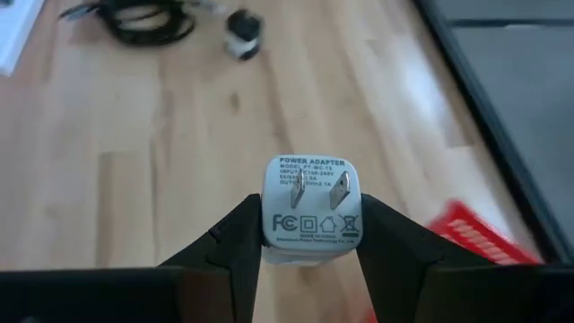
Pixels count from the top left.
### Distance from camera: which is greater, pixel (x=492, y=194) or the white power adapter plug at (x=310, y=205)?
pixel (x=492, y=194)

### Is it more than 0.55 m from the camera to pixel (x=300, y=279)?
no

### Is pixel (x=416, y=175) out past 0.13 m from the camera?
yes

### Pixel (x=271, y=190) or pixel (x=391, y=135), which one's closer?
pixel (x=271, y=190)

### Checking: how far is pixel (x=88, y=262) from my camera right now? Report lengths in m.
0.223 m

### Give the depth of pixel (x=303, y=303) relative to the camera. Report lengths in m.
0.238 m

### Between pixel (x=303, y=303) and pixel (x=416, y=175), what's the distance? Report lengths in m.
0.173 m

